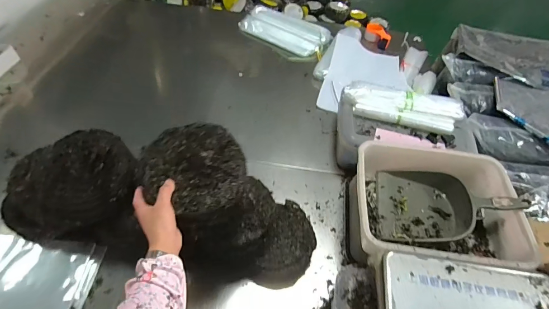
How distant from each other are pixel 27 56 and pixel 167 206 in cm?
137.4

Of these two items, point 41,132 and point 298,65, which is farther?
point 41,132

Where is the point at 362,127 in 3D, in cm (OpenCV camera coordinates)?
(28.0, -8.5, 99.6)

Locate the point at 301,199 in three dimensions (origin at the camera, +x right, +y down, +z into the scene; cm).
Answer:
(8.7, 14.4, 101.1)

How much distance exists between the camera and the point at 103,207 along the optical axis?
716mm

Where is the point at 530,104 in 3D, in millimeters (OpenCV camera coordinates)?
(904, -177, 1102)

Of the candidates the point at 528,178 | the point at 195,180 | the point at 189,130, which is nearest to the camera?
the point at 195,180

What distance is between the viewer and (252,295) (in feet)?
2.707

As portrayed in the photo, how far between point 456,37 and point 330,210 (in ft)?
3.376

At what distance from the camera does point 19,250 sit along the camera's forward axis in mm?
907

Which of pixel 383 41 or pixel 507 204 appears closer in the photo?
pixel 507 204

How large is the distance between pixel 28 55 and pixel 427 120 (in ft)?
5.512

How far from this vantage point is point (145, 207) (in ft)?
1.828

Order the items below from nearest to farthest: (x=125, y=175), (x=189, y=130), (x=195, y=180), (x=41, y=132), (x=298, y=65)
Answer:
1. (x=195, y=180)
2. (x=189, y=130)
3. (x=125, y=175)
4. (x=298, y=65)
5. (x=41, y=132)

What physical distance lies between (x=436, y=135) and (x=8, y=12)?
190.7cm

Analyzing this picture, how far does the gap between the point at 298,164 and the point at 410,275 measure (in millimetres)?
553

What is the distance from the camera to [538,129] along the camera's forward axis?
40.66 inches

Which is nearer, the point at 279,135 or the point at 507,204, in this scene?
the point at 507,204

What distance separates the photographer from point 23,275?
2.929ft

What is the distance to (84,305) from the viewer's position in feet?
2.591

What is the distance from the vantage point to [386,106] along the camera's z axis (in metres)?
1.004

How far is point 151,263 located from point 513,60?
1571 mm

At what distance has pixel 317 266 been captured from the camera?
2.902 feet
